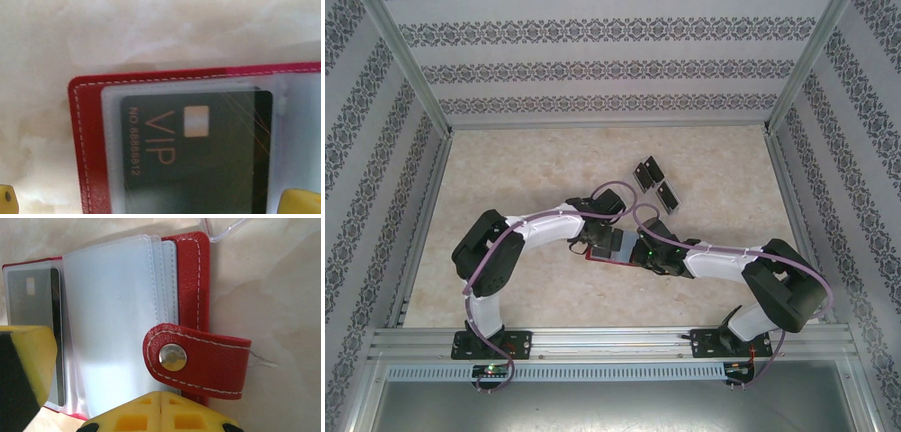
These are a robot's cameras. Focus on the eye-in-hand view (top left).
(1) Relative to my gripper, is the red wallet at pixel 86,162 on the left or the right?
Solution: Hmm, left.
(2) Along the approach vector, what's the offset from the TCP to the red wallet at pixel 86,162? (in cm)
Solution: The red wallet at pixel 86,162 is 1.1 cm ahead.
